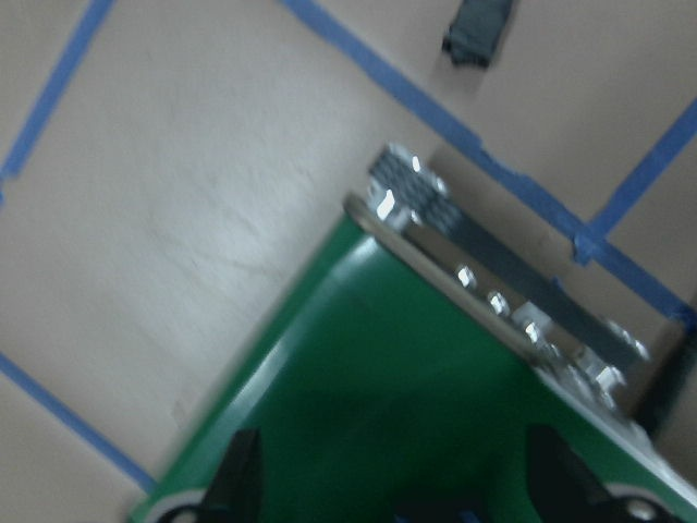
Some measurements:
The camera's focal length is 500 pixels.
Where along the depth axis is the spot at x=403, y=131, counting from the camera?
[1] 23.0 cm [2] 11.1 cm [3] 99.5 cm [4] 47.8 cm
1

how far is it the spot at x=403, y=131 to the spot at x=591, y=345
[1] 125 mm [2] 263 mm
1

